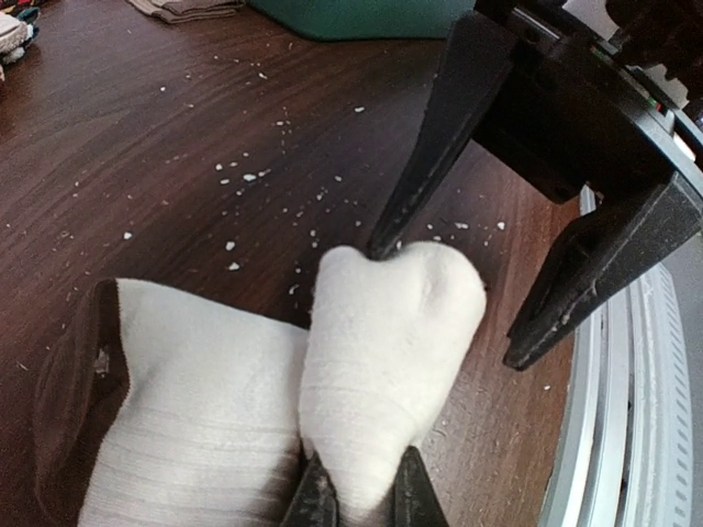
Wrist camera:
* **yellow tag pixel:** can't see any yellow tag
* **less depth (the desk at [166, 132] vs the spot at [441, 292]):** the spot at [441, 292]
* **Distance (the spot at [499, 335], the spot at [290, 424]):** 0.106 metres
